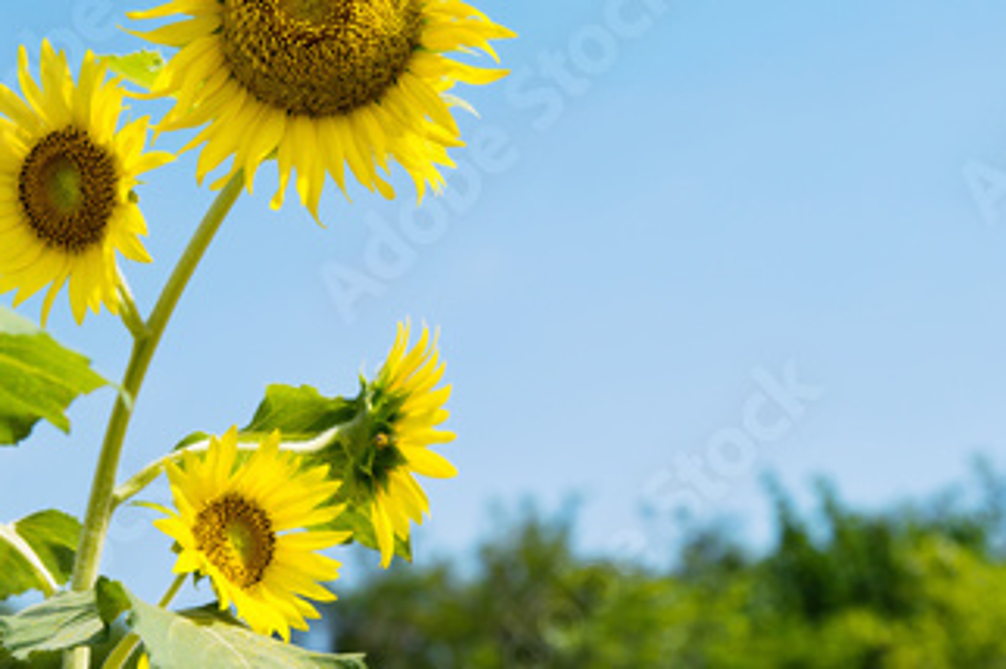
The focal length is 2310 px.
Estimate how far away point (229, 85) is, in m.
1.125
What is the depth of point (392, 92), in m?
1.134
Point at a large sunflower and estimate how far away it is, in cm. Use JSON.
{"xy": [320, 23], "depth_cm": 111.2}
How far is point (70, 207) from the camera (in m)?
1.093
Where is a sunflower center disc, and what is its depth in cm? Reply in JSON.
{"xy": [320, 23], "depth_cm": 111.2}
